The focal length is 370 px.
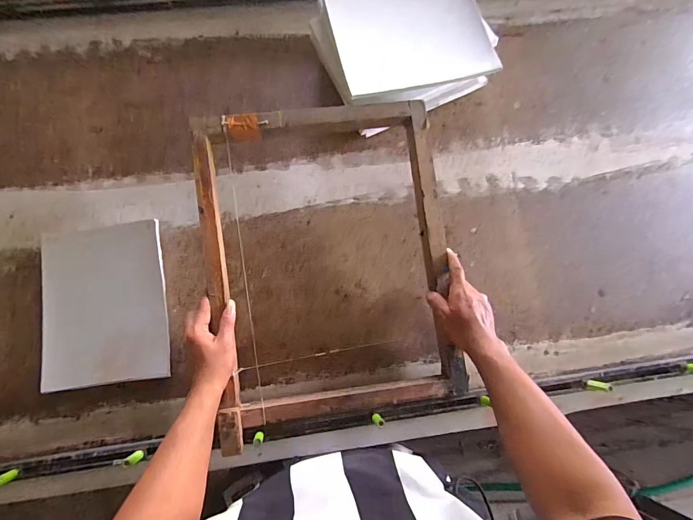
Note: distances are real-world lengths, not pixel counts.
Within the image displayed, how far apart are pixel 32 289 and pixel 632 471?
143.8 centimetres

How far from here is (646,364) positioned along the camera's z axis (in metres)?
0.668

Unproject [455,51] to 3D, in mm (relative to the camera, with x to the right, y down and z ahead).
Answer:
(190, -366, 672)

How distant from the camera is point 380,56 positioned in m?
0.660

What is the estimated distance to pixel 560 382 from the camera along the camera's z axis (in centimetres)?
62.3

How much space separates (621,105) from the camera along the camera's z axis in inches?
30.28

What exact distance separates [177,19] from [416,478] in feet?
2.960

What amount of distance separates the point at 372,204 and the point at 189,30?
502 mm

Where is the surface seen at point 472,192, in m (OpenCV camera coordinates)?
(0.239, -0.128, 0.730)

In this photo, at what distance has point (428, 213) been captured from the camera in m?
0.634

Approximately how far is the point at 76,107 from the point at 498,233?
32.56 inches

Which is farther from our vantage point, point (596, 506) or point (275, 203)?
point (275, 203)

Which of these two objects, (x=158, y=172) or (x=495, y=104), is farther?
(x=495, y=104)

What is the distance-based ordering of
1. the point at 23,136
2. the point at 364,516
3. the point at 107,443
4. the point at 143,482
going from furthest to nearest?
the point at 23,136 > the point at 107,443 > the point at 143,482 > the point at 364,516

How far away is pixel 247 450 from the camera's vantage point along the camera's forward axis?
59.6 centimetres

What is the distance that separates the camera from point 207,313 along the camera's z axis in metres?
0.564

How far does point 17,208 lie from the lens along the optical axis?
62.5cm

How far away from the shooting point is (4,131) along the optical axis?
0.649m

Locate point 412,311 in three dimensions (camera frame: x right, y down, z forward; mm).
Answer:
(116, 94, 671)

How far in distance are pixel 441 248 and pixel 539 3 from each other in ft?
2.049

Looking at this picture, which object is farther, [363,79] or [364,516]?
[363,79]

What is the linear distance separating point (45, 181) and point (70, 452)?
46.7 centimetres

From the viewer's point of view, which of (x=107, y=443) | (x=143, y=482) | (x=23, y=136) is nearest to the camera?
(x=143, y=482)
